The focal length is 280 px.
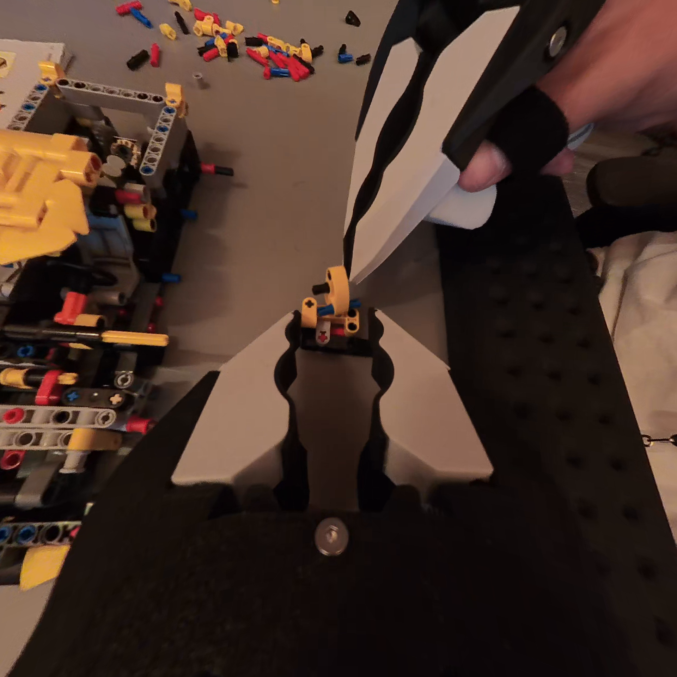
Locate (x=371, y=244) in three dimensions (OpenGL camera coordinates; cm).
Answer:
(1.5, 4.2, -12.7)

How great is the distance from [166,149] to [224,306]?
90 mm

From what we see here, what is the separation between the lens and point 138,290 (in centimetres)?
15.5

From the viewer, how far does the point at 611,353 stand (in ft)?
0.538

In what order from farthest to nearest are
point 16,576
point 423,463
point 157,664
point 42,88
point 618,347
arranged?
1. point 618,347
2. point 42,88
3. point 16,576
4. point 423,463
5. point 157,664

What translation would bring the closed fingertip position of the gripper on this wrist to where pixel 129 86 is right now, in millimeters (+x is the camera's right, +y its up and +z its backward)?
(-163, 182, -69)

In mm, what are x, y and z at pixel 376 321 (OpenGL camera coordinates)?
(17, 8, -124)

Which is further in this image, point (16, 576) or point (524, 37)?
point (16, 576)

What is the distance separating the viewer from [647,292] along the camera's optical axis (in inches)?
8.08

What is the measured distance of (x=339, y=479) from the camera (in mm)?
142

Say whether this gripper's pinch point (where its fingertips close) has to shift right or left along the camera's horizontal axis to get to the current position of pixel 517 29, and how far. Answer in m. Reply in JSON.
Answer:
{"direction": "right", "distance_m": 0.052}

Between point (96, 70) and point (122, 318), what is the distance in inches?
8.95

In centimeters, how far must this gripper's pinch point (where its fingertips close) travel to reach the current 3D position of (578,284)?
15.6

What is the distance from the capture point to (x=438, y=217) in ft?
0.417

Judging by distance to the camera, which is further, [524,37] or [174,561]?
[524,37]

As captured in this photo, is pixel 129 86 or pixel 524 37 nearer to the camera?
pixel 524 37

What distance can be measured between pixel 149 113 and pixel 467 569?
248 millimetres

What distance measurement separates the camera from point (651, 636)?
0.116m

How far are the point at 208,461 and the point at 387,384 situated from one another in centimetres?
6.0

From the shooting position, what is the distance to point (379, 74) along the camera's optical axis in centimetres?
13.2

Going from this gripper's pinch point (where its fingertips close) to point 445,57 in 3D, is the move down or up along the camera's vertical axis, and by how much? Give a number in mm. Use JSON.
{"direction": "up", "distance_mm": 86}

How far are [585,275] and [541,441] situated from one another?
11.8 centimetres

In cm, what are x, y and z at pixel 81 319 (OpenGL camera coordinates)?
(-10.9, 0.8, -12.0)

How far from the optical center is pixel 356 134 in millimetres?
142

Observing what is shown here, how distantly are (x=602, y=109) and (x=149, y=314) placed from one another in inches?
8.47

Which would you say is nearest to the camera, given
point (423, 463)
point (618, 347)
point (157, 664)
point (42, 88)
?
point (157, 664)

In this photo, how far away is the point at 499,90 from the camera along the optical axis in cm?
8.7
